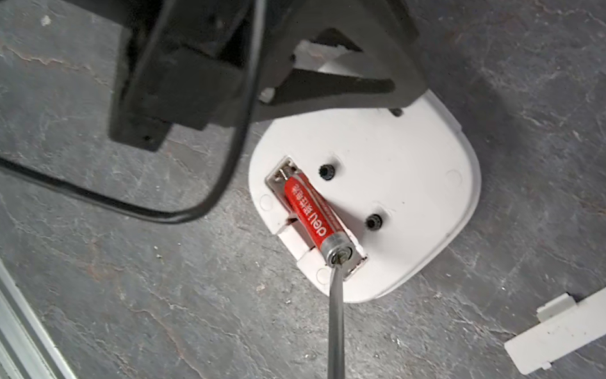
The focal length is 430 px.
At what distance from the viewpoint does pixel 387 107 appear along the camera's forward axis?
0.583 ft

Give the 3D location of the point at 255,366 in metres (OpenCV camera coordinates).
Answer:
(-0.027, 0.099, 0.251)

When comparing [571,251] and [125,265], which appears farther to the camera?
[125,265]

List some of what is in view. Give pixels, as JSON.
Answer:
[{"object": "screwdriver", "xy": [335, 343]}]

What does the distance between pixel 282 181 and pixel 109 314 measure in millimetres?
173

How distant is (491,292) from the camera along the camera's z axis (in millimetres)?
199

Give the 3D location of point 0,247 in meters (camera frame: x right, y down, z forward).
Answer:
(-0.226, 0.043, 0.340)

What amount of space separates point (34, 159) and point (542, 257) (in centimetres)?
33.0

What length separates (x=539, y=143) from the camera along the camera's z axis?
191mm

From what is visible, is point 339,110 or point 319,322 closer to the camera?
point 339,110

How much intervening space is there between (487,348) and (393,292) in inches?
2.07

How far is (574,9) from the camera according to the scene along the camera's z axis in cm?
18.6

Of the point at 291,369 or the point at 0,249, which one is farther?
the point at 0,249

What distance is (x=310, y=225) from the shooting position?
0.20m

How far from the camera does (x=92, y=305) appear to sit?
30.3 centimetres

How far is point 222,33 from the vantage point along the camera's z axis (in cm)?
10.8

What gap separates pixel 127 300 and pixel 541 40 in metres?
0.28

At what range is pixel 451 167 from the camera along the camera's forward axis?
17.2 cm
